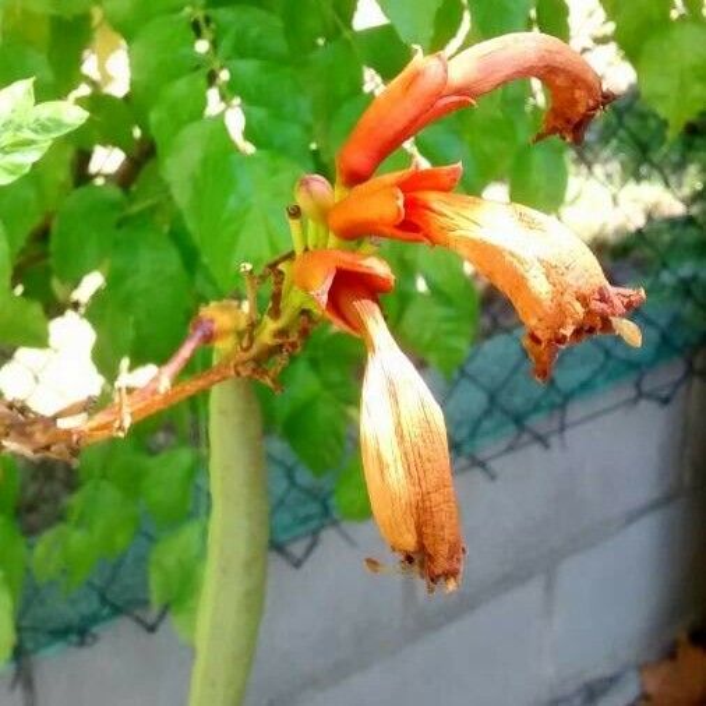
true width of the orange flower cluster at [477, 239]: 5.9 centimeters.
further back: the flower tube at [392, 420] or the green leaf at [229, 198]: The green leaf.
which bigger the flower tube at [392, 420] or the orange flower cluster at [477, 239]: The orange flower cluster.
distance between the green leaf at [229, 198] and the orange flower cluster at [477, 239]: 21.5 centimeters.
